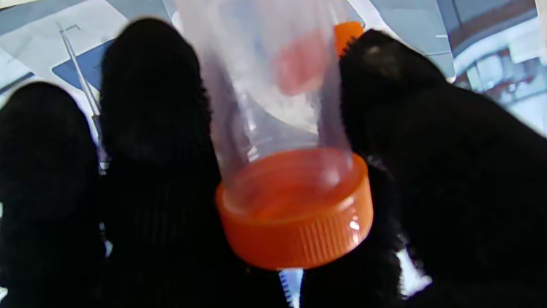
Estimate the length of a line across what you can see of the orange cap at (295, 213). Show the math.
True size ≈ 2.7 cm
Edge pixels: (287, 151), (303, 267)
Apparent size = √((303 - 287)² + (267 - 151)²) = 117 px
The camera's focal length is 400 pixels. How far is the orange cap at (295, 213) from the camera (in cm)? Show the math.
Depth = focal length · true size / apparent size = 400 · 2.7 / 117 = 9.2 cm
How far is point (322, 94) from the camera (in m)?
0.10
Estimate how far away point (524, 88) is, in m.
1.17
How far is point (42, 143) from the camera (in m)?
0.07
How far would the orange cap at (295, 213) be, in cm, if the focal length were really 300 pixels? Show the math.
Depth = focal length · true size / apparent size = 300 · 2.7 / 117 = 6.9 cm
